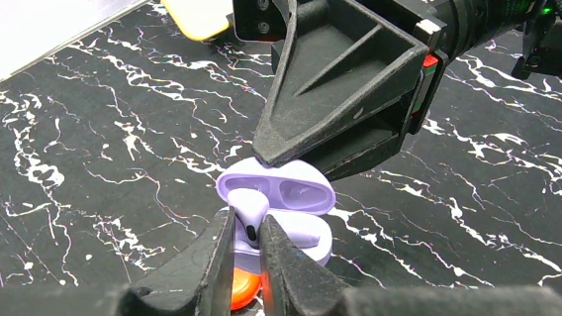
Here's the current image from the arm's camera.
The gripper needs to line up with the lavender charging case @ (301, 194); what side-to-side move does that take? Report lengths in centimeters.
2.2 centimeters right
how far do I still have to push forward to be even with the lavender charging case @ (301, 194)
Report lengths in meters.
Approximately 0.013 meters
